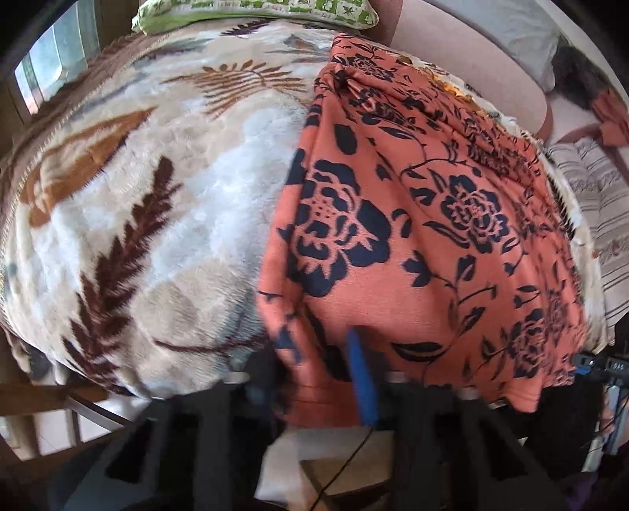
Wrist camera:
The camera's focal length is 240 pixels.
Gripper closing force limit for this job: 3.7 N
What's the camera depth reading for the surface at (154,322)? (in millimetres) Answer in a sentence.
Relative to the camera, the surface at (154,322) sits at a depth of 103 millimetres.

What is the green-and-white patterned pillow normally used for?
It is used to support the head while resting or sleeping.

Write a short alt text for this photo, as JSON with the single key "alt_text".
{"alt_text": "An orange cloth with dark flowers lying on a leaf-patterned blanket, with black gripper parts in front"}

What distance is there between the surface at (393,337) and the surface at (154,322)? (in millimetres) Answer in a sentence.
The surface at (393,337) and the surface at (154,322) are 124 millimetres apart.

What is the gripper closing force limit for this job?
3.7 N

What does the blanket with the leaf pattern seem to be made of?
Soft, plush fabric

